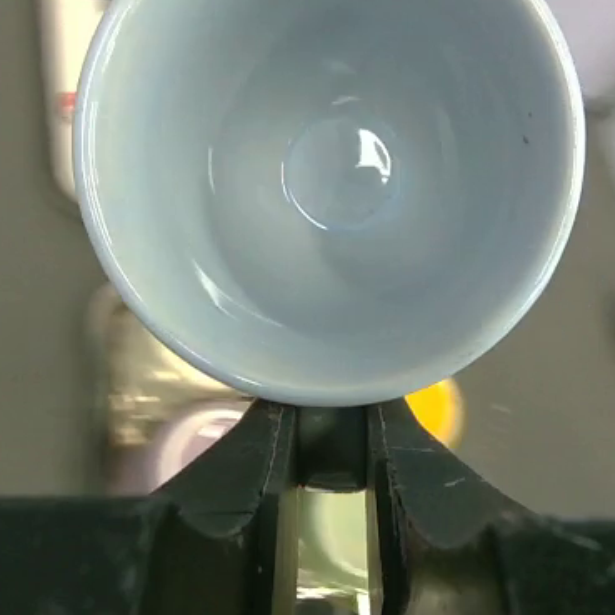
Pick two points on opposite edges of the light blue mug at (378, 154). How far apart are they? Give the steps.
True span ≈ 8.0 cm
Edges: (75, 154), (582, 154)
Span in pixels = 582 − 75 = 507 px
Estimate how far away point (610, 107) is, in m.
0.92
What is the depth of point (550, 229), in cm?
10.3
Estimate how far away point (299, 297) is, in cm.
13.1
